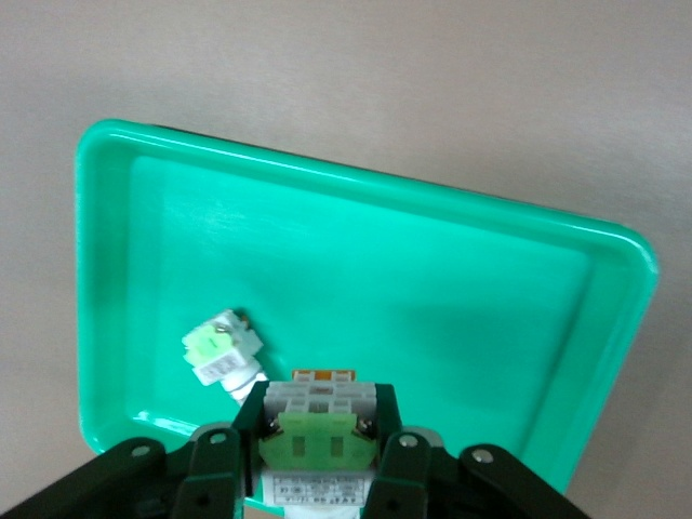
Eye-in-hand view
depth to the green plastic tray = 26cm
